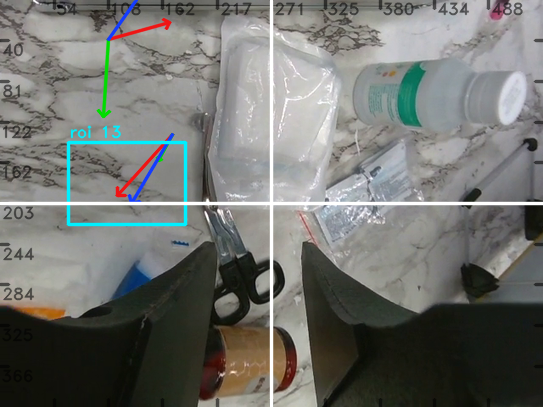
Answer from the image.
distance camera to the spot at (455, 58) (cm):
19.9
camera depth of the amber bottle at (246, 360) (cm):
20.9
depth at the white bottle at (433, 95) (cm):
19.8
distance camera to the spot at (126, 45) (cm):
16.5
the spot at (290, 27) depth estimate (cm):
20.9
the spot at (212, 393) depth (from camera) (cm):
19.9
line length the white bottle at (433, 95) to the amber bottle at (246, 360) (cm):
19.9
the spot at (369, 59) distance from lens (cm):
24.9
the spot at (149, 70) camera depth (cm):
17.4
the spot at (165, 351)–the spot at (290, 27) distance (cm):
20.0
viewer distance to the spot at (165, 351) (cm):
7.9
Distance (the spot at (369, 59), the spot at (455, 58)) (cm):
6.6
